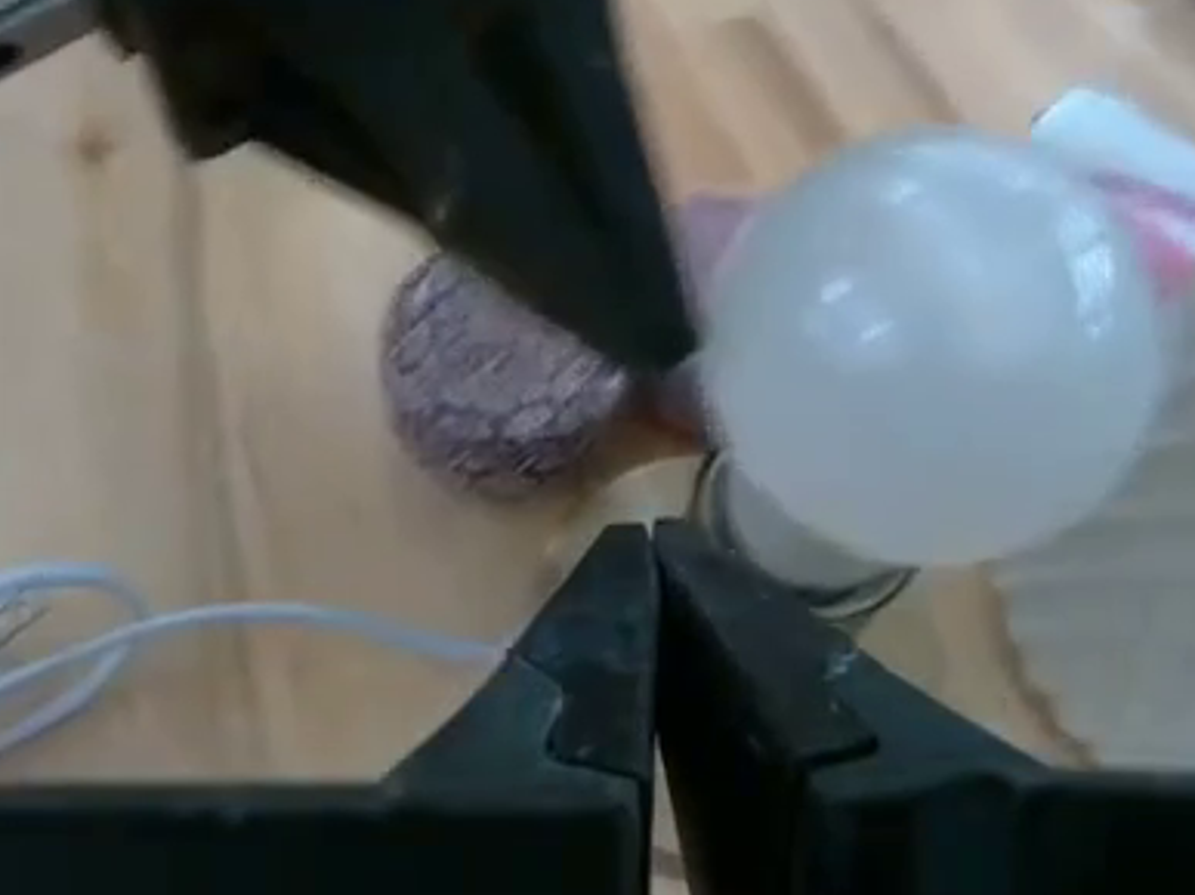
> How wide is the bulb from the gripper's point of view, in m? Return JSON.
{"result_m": 0.055}
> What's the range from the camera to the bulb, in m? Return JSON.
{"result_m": 0.118}
